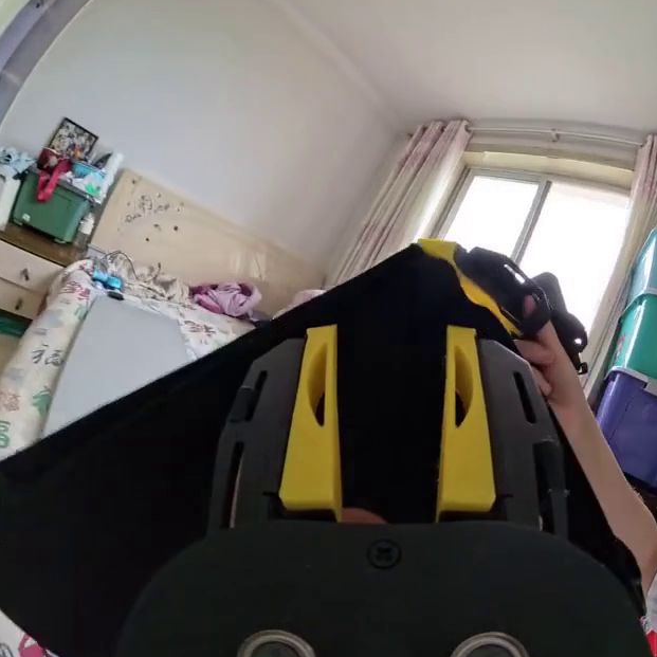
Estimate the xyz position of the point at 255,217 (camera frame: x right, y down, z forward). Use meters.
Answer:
(-0.610, -0.875, 2.290)

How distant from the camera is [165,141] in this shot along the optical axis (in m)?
1.677

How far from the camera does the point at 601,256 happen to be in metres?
1.313

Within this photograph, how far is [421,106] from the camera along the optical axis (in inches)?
85.99

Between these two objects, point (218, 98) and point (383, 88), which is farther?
point (383, 88)

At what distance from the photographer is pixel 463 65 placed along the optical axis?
1.499 m

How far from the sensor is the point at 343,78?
2105 millimetres

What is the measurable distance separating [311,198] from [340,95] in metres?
0.987

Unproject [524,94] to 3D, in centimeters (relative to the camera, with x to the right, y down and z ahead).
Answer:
(133.7, -174.8, 143.4)

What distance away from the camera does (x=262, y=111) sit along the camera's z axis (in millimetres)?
1932

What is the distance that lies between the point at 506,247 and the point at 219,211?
2157mm

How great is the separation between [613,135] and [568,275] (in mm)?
1138

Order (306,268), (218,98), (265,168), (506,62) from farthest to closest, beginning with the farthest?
(306,268) > (265,168) > (218,98) > (506,62)

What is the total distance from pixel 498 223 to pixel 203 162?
2259 millimetres

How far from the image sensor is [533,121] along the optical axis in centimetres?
160.2

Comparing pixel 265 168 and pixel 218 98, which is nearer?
pixel 218 98

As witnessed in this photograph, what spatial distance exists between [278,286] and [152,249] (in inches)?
42.43

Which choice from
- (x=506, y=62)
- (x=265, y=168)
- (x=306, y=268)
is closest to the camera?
(x=506, y=62)

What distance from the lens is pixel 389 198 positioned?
2.368 meters

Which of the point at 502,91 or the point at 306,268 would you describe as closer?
the point at 502,91

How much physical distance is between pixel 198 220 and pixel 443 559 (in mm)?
2353

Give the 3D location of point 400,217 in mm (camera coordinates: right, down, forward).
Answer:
(554, -894, 2231)

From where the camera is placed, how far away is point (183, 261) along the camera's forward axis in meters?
2.006
